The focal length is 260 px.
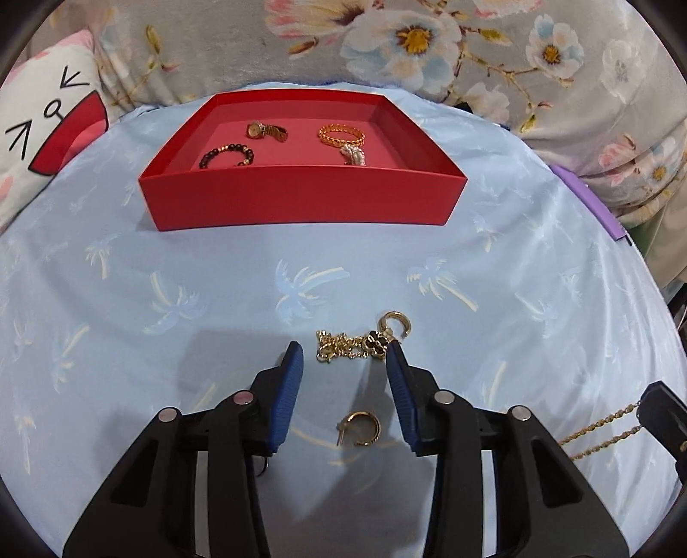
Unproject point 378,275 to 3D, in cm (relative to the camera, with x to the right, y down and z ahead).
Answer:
(2.2, -0.2, 16.7)

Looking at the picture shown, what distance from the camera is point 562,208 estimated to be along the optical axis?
0.313 meters

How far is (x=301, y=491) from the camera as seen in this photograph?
8.5cm

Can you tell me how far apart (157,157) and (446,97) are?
1.771 feet

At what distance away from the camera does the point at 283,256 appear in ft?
0.545

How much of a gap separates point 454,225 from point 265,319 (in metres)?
0.175

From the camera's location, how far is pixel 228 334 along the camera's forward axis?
128 millimetres

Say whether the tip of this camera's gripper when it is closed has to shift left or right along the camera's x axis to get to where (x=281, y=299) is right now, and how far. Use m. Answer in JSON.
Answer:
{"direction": "left", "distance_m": 0.035}

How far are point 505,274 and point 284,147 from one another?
25.8 cm

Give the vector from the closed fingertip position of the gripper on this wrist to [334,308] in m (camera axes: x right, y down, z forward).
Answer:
(-0.005, -0.018, 0.017)

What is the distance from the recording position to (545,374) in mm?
133

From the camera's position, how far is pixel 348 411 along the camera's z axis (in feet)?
0.369

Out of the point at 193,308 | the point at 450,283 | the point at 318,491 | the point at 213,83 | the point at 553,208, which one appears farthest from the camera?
the point at 213,83

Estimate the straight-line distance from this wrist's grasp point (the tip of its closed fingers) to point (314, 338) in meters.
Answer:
0.016

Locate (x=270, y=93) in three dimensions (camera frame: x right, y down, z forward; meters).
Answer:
(-0.100, -0.252, 0.285)

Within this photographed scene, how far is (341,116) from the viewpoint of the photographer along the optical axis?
33.0cm

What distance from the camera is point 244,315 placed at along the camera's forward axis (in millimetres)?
136

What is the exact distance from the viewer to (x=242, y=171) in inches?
5.68

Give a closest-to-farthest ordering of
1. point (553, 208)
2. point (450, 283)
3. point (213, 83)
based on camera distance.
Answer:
point (450, 283), point (553, 208), point (213, 83)

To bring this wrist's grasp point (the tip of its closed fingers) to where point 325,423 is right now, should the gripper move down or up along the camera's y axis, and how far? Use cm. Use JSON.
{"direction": "down", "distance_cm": 3.1}

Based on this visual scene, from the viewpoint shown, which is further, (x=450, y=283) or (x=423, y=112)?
(x=423, y=112)

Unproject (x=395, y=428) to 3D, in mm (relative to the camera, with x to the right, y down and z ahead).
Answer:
(24, 71, 109)

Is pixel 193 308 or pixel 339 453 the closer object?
pixel 339 453

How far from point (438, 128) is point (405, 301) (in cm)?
32.7

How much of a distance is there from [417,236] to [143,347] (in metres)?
0.202

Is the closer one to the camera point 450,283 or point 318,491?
point 318,491

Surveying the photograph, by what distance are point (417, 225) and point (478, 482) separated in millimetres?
191
